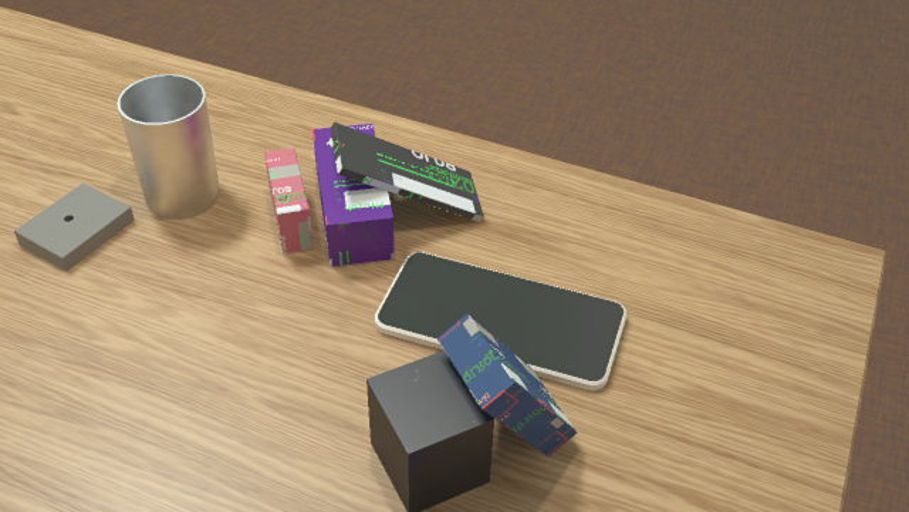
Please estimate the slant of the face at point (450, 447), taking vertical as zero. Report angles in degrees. 0
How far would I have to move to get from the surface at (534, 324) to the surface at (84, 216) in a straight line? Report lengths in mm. 335
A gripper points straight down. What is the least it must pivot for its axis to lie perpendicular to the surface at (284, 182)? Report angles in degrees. 0
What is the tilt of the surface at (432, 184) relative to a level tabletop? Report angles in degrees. 30
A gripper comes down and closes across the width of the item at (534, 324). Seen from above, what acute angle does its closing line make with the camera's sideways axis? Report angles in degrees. 72
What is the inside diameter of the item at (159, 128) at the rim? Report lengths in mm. 57
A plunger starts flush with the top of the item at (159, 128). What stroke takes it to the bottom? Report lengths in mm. 87
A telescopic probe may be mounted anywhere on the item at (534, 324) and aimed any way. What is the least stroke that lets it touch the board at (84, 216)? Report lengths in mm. 205
